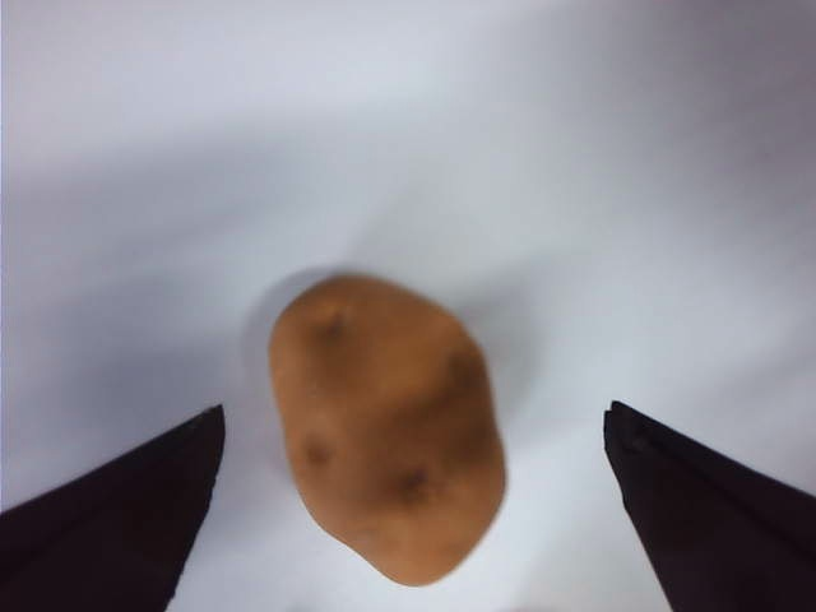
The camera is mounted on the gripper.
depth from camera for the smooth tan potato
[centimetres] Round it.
16

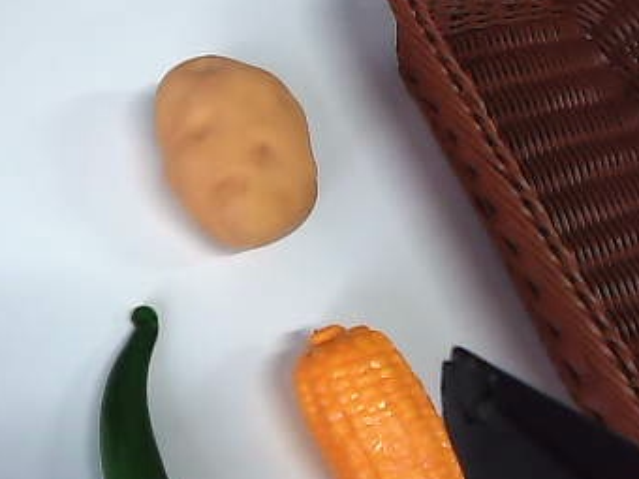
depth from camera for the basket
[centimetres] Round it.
45

